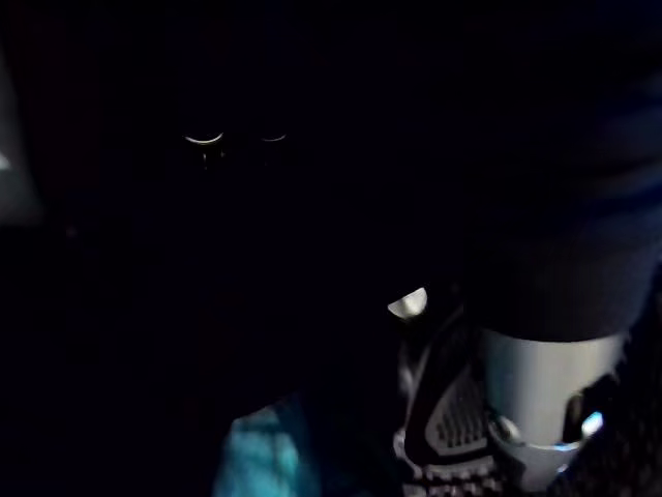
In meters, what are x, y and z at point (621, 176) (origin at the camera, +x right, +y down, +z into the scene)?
(0.055, -0.016, 0.060)

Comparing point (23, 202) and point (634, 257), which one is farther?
point (23, 202)

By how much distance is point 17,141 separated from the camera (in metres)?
0.083

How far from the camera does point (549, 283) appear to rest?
7.6 cm

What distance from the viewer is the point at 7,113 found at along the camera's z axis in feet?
0.258

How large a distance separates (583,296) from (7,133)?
150mm

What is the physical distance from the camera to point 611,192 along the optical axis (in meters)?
0.063

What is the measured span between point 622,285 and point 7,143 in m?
0.155

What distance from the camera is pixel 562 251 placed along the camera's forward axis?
0.238 feet

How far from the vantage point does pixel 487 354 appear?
0.292 feet

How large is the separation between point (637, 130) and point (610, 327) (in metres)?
0.044

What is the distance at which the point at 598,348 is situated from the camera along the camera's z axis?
7.5 centimetres

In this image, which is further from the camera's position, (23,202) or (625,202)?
(23,202)

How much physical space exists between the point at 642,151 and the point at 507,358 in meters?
0.056

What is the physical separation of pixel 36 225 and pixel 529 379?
0.148m

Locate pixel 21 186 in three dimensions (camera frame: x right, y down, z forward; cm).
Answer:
(-8.7, -2.0, 8.5)

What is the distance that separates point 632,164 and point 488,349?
54 millimetres

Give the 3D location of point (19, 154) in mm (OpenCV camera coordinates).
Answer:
(-87, -28, 84)

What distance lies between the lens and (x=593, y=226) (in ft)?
0.221

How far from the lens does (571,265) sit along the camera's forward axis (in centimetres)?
7.2
